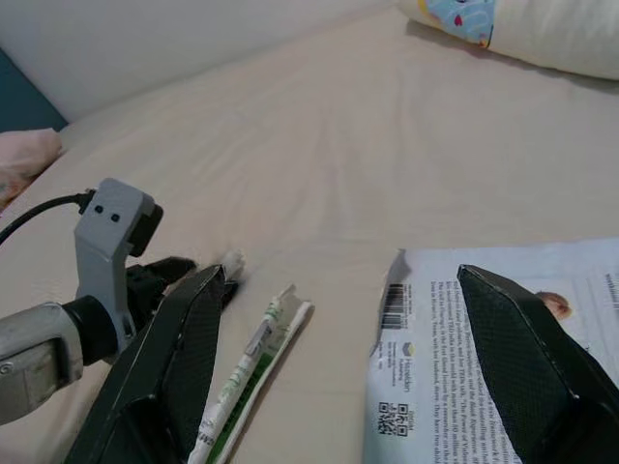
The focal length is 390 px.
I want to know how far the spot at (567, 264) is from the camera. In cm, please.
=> 20.3 cm
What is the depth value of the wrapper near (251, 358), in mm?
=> 260 mm
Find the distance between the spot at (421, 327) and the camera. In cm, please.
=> 22.8 cm
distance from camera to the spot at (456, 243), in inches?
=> 11.0 in
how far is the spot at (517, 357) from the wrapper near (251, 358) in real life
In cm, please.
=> 20.7 cm
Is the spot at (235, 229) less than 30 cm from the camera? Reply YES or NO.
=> NO
